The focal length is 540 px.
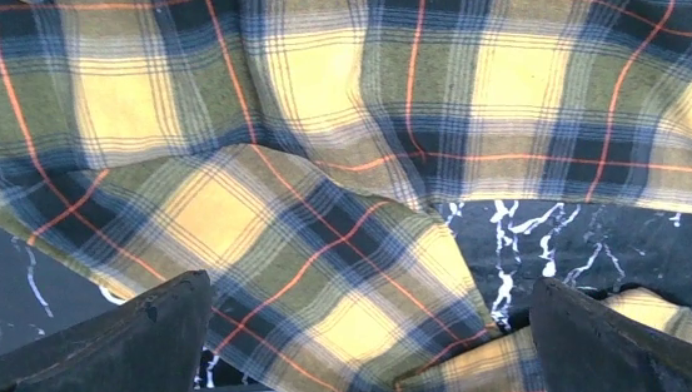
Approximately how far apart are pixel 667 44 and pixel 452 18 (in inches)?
5.08

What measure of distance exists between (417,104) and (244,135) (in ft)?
0.336

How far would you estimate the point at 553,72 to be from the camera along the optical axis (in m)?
0.322

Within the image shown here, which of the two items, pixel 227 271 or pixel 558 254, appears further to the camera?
pixel 558 254

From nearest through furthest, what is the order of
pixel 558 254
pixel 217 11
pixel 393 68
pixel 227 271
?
1. pixel 217 11
2. pixel 393 68
3. pixel 227 271
4. pixel 558 254

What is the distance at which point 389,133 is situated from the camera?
1.051ft

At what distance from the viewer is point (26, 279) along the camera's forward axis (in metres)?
0.358

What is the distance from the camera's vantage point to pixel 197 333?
0.469 feet

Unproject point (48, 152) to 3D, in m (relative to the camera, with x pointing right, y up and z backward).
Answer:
(-0.167, 0.024, -0.314)

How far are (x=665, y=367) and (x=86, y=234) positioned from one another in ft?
1.046

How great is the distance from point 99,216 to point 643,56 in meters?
0.341

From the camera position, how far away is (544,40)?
312 millimetres

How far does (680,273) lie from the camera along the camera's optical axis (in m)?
0.403

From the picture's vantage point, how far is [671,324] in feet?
1.310

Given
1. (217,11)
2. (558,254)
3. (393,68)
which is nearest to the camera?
(217,11)

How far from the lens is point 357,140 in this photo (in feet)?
0.987

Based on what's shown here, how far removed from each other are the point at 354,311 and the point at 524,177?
151 mm

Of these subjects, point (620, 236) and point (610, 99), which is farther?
point (620, 236)

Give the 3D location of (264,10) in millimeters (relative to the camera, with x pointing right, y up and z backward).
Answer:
(-39, 89, -267)

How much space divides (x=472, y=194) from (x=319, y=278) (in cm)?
11.8

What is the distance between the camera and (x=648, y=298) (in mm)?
395

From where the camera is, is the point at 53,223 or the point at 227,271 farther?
the point at 227,271

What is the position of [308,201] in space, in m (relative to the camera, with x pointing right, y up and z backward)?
(-0.023, -0.004, -0.343)
